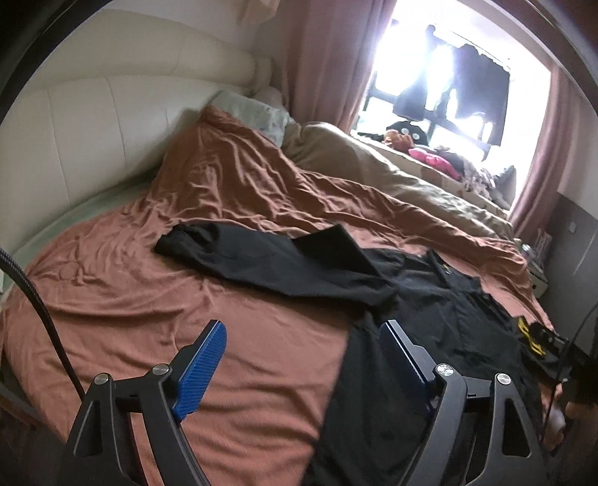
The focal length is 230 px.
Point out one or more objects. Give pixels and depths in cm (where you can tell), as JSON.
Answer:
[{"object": "shirt", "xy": [430, 307], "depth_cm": 44.0}, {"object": "cream padded headboard", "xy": [93, 123]}]

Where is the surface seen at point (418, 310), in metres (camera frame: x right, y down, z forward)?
(0.240, 0.104, 0.420)

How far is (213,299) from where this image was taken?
34.7 centimetres

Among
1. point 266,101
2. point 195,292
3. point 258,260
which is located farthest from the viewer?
point 266,101

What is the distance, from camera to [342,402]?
241 millimetres

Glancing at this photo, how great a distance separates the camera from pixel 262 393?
9.60 inches

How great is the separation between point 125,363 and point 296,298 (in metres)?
0.294

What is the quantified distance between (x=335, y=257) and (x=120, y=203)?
0.604 metres

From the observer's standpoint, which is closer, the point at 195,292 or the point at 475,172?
the point at 195,292

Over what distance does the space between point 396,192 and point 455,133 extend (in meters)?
1.632

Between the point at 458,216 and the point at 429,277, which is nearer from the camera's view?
the point at 429,277

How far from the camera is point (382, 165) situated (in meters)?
1.004

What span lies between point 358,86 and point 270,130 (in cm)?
77.4

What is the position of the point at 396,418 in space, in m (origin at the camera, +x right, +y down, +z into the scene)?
(0.124, 0.207, 0.227)

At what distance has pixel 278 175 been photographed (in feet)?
2.326

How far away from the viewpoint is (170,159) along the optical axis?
2.013 feet

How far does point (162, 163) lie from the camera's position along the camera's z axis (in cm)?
61.3

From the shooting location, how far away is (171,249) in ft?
1.279
